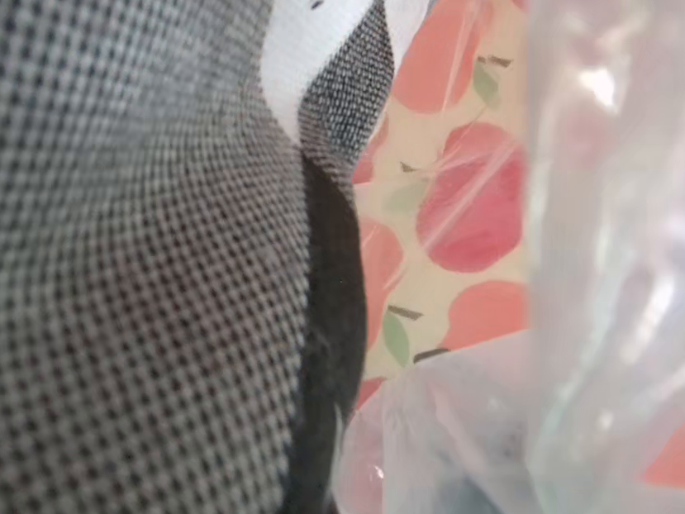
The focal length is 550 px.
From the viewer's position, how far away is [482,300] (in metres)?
0.765

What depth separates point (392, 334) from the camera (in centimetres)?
78.2

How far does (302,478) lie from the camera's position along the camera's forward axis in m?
0.085

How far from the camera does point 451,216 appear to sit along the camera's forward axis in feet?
2.519

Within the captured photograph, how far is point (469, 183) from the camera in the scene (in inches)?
30.05

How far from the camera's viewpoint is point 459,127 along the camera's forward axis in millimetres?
764

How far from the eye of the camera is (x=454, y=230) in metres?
0.768

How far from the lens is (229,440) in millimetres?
79
